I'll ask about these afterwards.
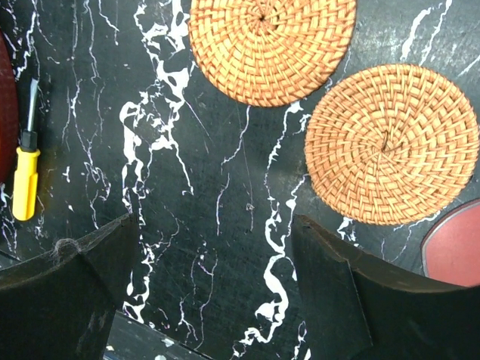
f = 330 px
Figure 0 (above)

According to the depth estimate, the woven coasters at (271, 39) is 20.7 centimetres from the camera.
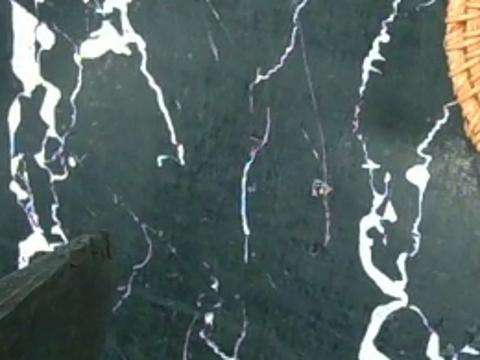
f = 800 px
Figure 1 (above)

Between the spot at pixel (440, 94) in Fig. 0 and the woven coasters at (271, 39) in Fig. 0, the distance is 10.3 centimetres.
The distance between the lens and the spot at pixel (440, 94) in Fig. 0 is 18.6 centimetres.
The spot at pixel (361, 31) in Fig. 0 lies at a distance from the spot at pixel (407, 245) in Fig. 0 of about 13.8 centimetres.
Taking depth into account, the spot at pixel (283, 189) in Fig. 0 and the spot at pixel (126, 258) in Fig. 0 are 13.4 centimetres apart.
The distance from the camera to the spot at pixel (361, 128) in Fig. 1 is 24.2 centimetres.
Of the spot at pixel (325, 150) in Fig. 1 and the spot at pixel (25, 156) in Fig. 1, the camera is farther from the spot at pixel (25, 156) in Fig. 1.
